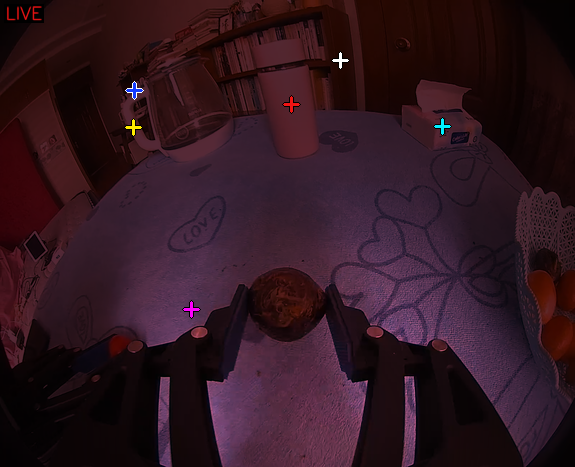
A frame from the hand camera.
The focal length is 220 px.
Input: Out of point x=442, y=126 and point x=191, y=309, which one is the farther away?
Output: Point x=442, y=126.
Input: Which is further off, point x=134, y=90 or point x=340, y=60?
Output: Point x=134, y=90.
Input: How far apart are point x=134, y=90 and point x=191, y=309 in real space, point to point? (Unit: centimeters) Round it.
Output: 276 centimetres.
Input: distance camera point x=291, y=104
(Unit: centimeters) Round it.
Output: 23 centimetres.
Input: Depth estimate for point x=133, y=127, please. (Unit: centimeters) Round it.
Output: 32 centimetres.
